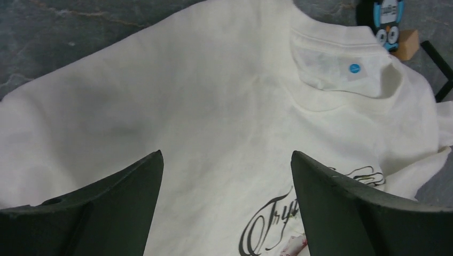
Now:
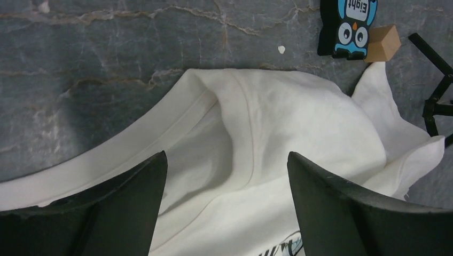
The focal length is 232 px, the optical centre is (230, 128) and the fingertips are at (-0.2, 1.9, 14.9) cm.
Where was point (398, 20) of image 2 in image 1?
[415, 27]
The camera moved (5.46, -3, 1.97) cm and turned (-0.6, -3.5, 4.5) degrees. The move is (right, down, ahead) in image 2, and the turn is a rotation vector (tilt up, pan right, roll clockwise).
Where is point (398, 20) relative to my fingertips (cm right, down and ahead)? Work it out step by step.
Same point in image 1: (415, 27)
Lens distortion: small
Corrected for the turn = (415, 27) rotated by (0.6, 3.5, -4.5) degrees = (431, 3)
Disparity in x = 431 - 398 = 33 px
Pixels from centre = 431 - 230 = 201 px
Depth = (focal length × move right - pixels from centre × move ahead) / disparity = (232 × 5.46 - 201 × 1.97) / 33 = (1266.72 - 395.97) / 33 = 870.75 / 33 = 26.4 cm
Right of the camera ≈ 19.5 cm
Down from the camera ≈ -12.6 cm
Offset = (right, down, depth) - fingertips = (19.5, -12.6, 26.4) - (-0.2, 1.9, 14.9) = (19.7, -14.5, 11.5) cm
If I closed now, would that point be between the fingertips? no
